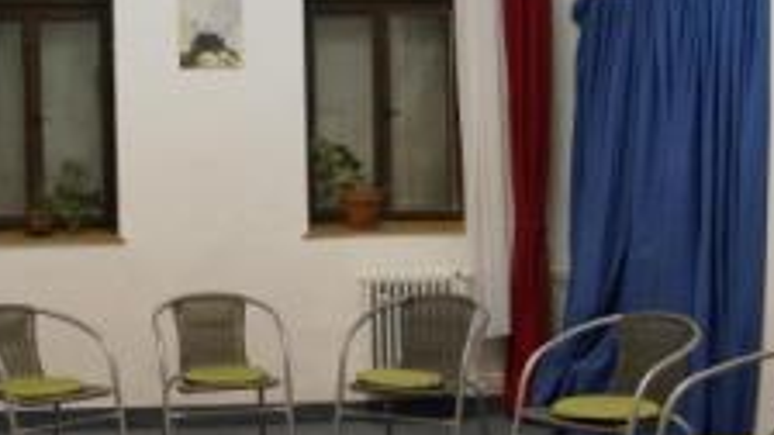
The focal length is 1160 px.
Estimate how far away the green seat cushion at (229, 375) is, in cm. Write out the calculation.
Opposite edges: (183, 375), (274, 379)
Actual size ≈ 38.4 cm
Apparent size = √((274 − 183)² + (379 − 375)²) = 91 px
Depth = focal length × actual size ÷ apparent size = 1160 × 38.4 ÷ 91 = 489.5 cm
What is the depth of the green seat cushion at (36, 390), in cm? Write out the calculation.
Opposite edges: (0, 388), (82, 388)
Actual size ≈ 33.5 cm
Apparent size = 82 − 0 = 82 px
Depth = focal length × actual size ÷ apparent size = 1160 × 33.5 ÷ 82 = 473.9 cm
